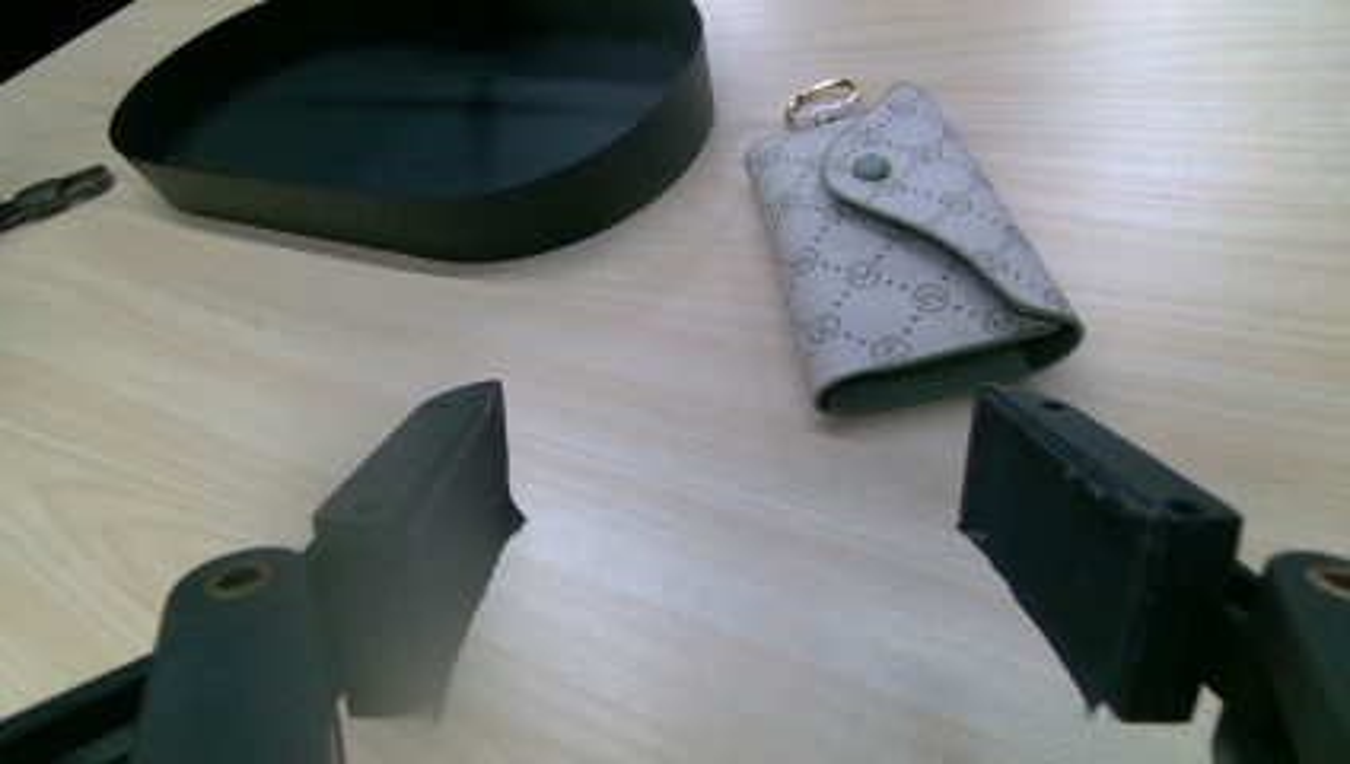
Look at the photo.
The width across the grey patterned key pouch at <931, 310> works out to 0.06 metres.
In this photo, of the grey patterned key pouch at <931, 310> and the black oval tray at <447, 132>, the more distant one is the black oval tray.
